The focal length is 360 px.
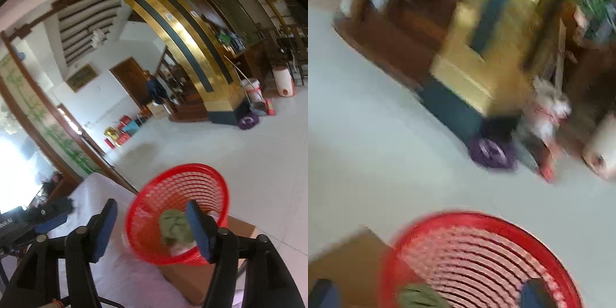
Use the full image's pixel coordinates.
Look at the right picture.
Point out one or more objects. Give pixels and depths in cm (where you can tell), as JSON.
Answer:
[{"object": "cardboard box", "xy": [341, 265], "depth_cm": 46.3}, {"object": "red mesh basket", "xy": [491, 248]}, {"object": "bucket", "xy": [609, 153], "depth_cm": 241.3}]

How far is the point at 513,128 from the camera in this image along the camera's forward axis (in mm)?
2268

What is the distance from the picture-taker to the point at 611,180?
2484 mm

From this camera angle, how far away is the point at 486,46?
185.2 centimetres

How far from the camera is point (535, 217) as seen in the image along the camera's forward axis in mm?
1784

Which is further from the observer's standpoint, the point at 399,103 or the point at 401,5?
the point at 401,5

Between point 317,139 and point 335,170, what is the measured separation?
232 mm

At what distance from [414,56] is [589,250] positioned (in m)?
1.711

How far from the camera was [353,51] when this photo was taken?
256.7 cm

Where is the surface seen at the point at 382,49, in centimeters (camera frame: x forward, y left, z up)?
(260.6, 59.2, 81.4)

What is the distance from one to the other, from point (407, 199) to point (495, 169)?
638 mm

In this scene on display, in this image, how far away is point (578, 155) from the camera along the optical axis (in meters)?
2.566

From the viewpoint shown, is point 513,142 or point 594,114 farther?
point 594,114

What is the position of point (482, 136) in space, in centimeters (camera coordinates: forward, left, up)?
(208.0, -12.2, 10.5)

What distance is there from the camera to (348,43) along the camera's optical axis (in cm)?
266.5

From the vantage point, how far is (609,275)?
1653mm

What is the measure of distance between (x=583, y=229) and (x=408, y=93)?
1.385 m
